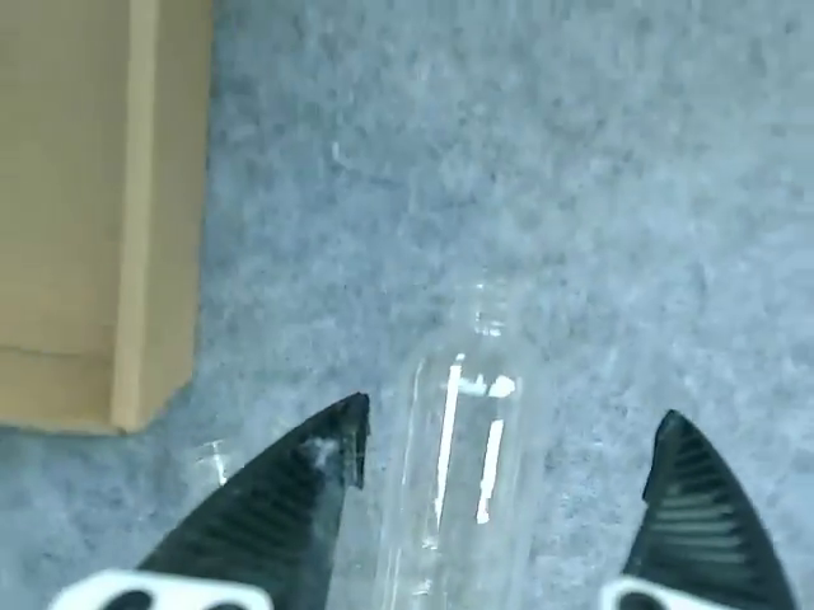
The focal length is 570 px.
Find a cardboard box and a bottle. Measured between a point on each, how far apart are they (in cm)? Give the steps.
Cardboard box: at (106, 76), depth ≈ 15.7 cm
Bottle: at (467, 445), depth ≈ 17.9 cm
Gap across the image ≈ 14.6 cm
Depth gap = 17.9 - 15.7 = 2.2 cm
Total distance = √(gap across the image² + depth gap²) = √(14.6² + 2.2²) = 14.8 cm
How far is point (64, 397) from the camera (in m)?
0.143
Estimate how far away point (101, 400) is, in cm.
14.2
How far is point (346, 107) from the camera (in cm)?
16.0
